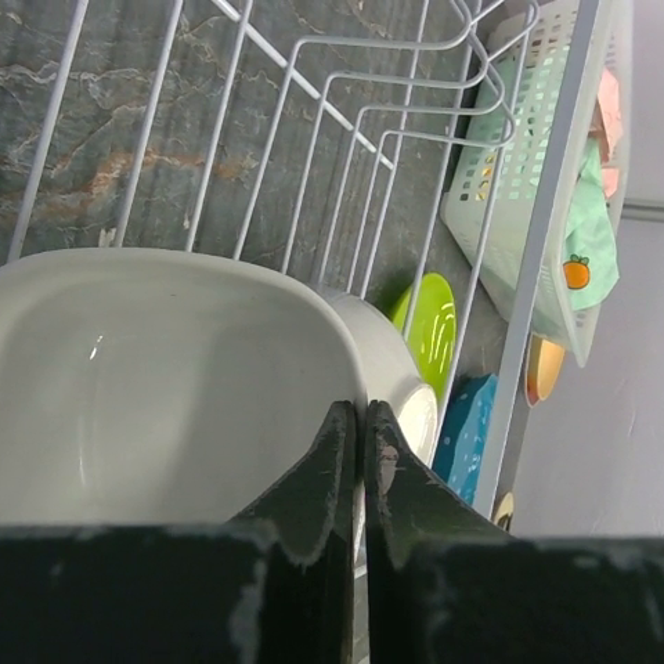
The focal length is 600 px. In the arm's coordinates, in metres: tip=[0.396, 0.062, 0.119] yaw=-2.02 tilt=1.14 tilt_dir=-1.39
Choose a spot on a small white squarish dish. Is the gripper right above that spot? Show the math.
Small white squarish dish: at (144, 370)
Spot straight below the gripper: (221, 375)
Offset right in the image ≈ -0.009 m
Offset up in the image ≈ 0.001 m
Image right, in the arm's axes = (cos(yaw), sin(yaw)) = (cos(-2.02), sin(-2.02)) = (-0.434, -0.901)
Image up, in the arm's axes = (-sin(yaw), cos(yaw)) = (0.901, -0.434)
Move = offset right * image right + offset up * image up = -0.009 * (-0.434, -0.901) + 0.001 * (0.901, -0.434) = (0.005, 0.008) m
New position = tip + move = (0.396, 0.062) + (0.005, 0.008) = (0.401, 0.070) m
Length of the move = sqrt(0.005^2 + 0.008^2) = 0.009 m
Lined up (within 0.02 m)? 0.009 < 0.02, so yes
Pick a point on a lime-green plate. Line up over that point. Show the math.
Lime-green plate: at (433, 324)
Spot straight below the gripper: (221, 375)
Offset right in the image ≈ 0.309 m
Offset up in the image ≈ -0.080 m, ignoring height (the point only appears above the landing spot because of the viewpoint)
Image right, in the arm's axes = (cos(yaw), sin(yaw)) = (cos(-2.02), sin(-2.02)) = (-0.434, -0.901)
Image up, in the arm's axes = (-sin(yaw), cos(yaw)) = (0.901, -0.434)
Move = offset right * image right + offset up * image up = 0.309 * (-0.434, -0.901) + (-0.080) * (0.901, -0.434) = (-0.206, -0.244) m
New position = tip + move = (0.396, 0.062) + (-0.206, -0.244) = (0.190, -0.182) m
Length of the move = sqrt((-0.206)^2 + (-0.244)^2) = 0.319 m
Lined up before the move (within 0.02 m)? 0.319 >= 0.02, so no
